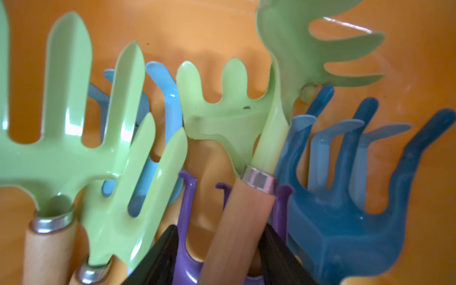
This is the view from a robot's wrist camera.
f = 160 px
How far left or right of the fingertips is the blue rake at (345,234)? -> Right 7.5 cm
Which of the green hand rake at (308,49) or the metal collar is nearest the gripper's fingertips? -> The metal collar
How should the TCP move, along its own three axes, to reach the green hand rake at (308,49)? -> Right 4.9 cm, up 9.1 cm, forward 4.0 cm
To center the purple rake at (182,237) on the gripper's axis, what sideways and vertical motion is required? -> Left 2.5 cm, down 1.0 cm
